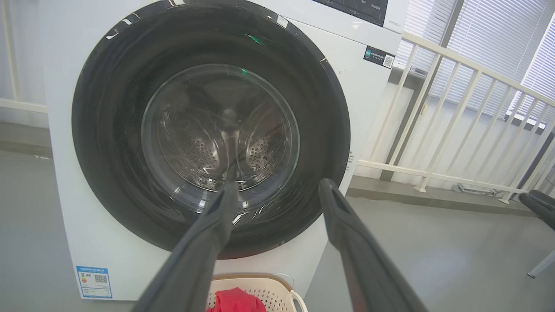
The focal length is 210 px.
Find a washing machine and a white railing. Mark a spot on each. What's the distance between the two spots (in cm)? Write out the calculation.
Washing machine: pixel (210, 91), depth ≈ 39.3 cm
White railing: pixel (428, 172), depth ≈ 178.7 cm
Difference across the image ≈ 142.2 cm
Depth difference = 178.7 − 39.3 = 139.4 cm
Distance = √(difference across the image² + depth difference²) = √(142.2² + 139.4²) = 199.1 cm
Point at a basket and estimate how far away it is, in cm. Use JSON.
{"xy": [265, 286], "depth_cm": 56.5}
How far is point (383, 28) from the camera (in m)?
0.391
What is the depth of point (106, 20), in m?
0.309
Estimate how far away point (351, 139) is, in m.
0.465
